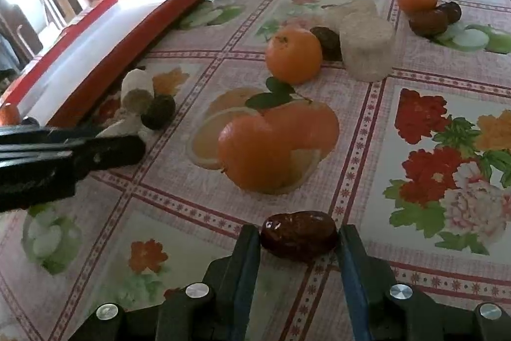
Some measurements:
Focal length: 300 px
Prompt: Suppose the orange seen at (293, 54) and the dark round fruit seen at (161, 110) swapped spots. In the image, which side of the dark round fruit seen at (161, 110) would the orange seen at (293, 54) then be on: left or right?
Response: Left

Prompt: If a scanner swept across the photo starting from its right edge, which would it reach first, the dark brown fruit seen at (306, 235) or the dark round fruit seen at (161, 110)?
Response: The dark brown fruit

